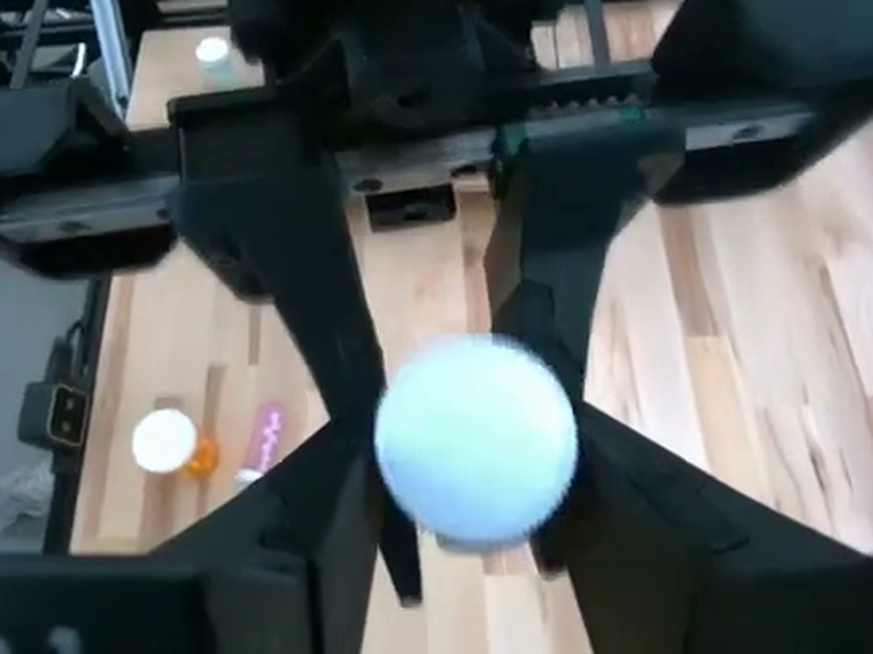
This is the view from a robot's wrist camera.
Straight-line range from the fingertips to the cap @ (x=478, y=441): 27mm.
